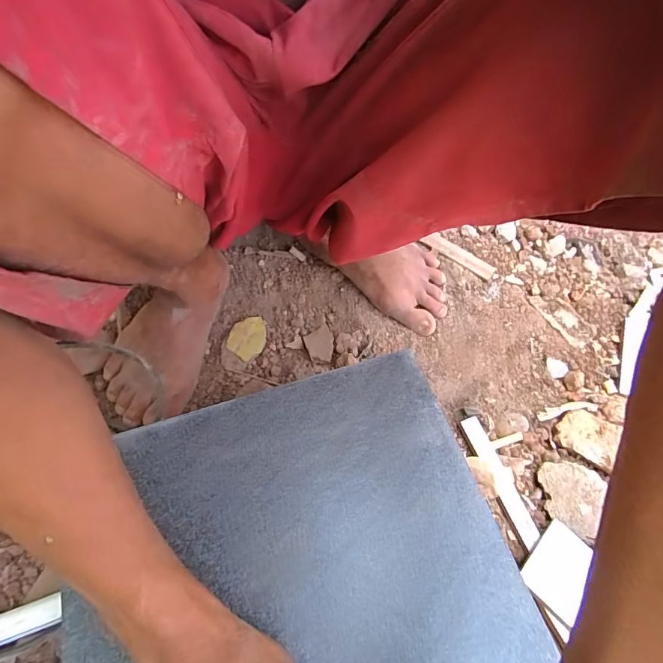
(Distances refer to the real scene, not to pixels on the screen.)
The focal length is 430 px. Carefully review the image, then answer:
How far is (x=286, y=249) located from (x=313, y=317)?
0.105 m

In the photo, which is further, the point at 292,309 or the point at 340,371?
the point at 292,309

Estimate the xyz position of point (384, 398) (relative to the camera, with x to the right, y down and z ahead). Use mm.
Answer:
(46, 57, 355)

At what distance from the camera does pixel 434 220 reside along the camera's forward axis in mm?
269

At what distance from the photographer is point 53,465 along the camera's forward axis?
0.221 meters

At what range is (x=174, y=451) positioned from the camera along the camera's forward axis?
33.0cm

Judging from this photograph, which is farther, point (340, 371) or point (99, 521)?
point (340, 371)

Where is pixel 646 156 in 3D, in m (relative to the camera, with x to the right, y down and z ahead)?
(0.109, -0.060, 0.145)

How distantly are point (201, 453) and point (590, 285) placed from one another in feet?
1.663

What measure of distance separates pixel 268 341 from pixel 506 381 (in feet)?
0.898

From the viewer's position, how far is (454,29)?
19.5 centimetres

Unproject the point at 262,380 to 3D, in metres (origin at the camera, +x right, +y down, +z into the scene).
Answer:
(-0.073, 0.054, 0.459)

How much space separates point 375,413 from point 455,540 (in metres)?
0.111

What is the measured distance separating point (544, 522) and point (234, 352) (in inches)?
14.15

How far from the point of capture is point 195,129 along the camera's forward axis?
0.682 ft

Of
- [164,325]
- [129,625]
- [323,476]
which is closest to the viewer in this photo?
[129,625]

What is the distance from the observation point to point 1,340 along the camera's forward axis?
9.04 inches

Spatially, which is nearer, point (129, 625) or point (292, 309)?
point (129, 625)

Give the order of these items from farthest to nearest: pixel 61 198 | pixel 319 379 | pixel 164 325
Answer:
pixel 164 325 → pixel 319 379 → pixel 61 198

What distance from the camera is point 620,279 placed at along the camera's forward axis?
0.550m

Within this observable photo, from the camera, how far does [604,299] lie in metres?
0.526

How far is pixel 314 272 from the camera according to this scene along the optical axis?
1.758ft
